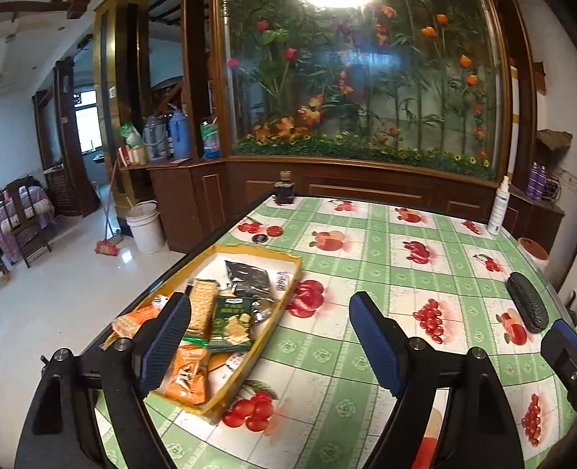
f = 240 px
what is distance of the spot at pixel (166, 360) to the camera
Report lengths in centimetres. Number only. 7.6
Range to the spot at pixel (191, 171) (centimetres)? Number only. 141.3
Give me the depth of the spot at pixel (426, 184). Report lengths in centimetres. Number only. 117.5
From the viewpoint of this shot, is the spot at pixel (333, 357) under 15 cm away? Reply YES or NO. NO
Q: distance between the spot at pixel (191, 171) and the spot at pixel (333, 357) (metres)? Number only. 1.438
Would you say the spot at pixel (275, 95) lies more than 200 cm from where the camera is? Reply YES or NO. NO
